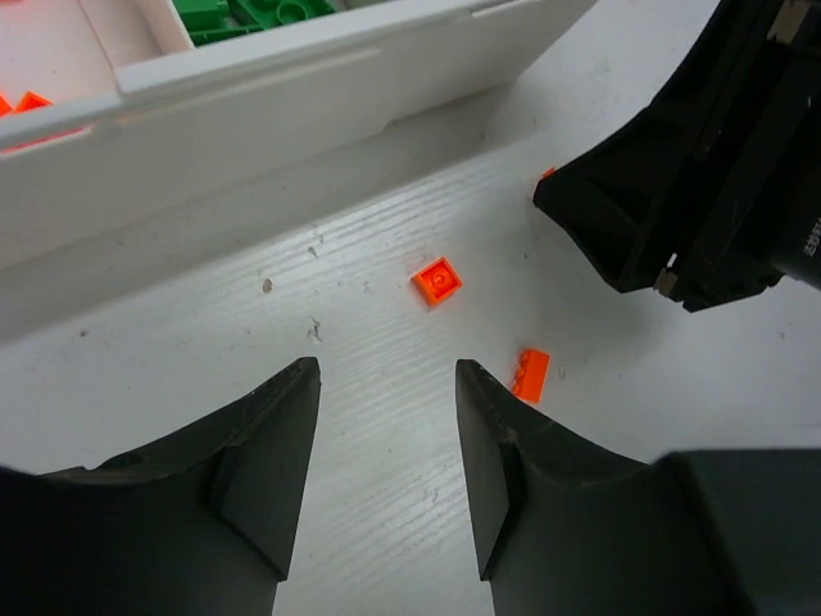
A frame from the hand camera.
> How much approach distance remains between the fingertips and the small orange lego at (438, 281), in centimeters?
7.2 centimeters
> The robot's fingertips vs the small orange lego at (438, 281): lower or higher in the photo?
lower
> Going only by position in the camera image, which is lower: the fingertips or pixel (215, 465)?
pixel (215, 465)
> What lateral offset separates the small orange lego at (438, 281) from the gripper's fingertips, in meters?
right 0.017 meters
